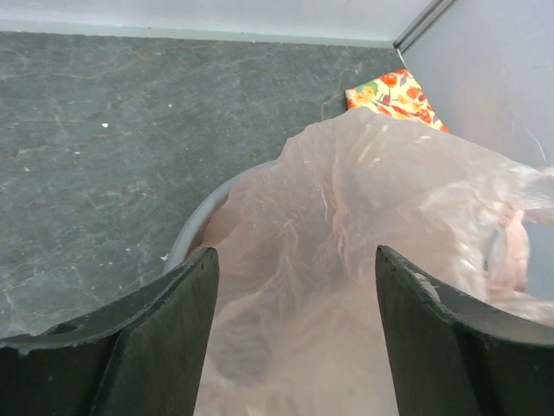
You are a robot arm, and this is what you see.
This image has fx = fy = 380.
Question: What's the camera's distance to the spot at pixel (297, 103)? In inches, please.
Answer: Estimated at 26 in.

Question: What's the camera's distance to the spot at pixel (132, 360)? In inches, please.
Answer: Estimated at 3 in.

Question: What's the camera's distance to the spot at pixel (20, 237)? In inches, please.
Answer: Estimated at 18 in.

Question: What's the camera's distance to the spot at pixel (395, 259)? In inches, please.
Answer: Estimated at 5 in.

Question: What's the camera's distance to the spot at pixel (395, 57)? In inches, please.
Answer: Estimated at 32 in.

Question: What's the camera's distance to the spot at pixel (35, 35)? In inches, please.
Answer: Estimated at 21 in.

